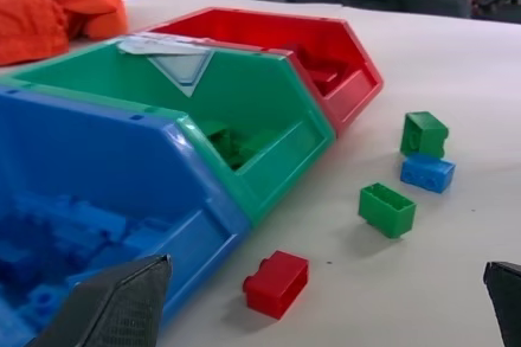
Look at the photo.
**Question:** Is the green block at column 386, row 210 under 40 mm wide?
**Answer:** Yes.

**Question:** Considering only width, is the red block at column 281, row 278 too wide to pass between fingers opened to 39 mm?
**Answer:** No.

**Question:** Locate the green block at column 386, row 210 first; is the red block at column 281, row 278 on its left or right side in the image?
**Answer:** Left.

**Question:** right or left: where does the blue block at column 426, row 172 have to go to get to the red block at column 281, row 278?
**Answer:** Left.

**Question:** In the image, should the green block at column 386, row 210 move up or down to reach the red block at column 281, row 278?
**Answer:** Down.

